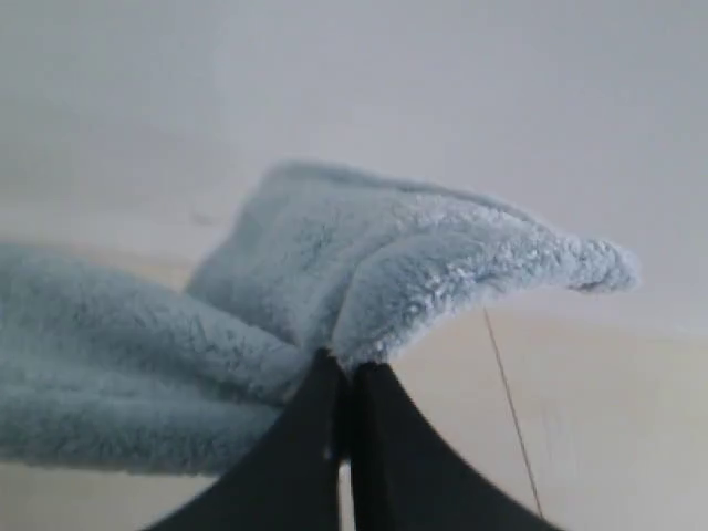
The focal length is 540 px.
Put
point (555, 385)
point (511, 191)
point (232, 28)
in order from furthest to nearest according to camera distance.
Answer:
point (555, 385)
point (511, 191)
point (232, 28)

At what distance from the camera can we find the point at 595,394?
26.00 inches

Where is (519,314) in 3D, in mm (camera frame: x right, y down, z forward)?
(218, 97, 714)

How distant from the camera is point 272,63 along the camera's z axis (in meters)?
0.37

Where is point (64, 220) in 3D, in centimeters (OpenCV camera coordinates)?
(-25.7, -1.8, 49.1)

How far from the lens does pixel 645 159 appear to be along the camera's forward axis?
482mm

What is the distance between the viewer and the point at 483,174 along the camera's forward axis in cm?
47.9

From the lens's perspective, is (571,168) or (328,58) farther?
(571,168)

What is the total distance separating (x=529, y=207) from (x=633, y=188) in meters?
0.09

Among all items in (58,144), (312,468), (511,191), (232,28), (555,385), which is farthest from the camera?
(555,385)

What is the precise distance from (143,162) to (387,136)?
0.20m

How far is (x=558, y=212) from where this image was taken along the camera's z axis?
528 mm

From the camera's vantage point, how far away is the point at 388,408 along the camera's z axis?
89 mm

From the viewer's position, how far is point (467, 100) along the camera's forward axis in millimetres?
413

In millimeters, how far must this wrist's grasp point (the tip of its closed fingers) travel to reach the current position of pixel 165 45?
311

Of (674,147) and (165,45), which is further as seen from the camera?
(674,147)

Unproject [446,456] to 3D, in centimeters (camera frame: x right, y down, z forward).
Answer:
(1.3, 3.0, 7.7)

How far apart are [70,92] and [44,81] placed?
0.02 m

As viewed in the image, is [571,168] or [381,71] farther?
[571,168]

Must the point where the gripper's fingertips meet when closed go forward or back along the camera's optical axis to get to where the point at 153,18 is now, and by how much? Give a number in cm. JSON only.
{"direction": "forward", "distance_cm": 22.3}

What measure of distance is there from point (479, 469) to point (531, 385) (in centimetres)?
13.6

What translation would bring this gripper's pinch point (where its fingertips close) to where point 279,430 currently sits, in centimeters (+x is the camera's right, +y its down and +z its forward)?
(-1.0, -0.3, -3.8)

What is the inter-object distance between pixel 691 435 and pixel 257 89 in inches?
25.57

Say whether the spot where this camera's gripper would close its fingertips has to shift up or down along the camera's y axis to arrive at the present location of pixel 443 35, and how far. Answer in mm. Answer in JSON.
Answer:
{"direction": "up", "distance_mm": 170}

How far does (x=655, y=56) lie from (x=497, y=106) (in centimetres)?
11.4

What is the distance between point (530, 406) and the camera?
61.7 cm

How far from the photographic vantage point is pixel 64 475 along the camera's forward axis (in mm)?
426
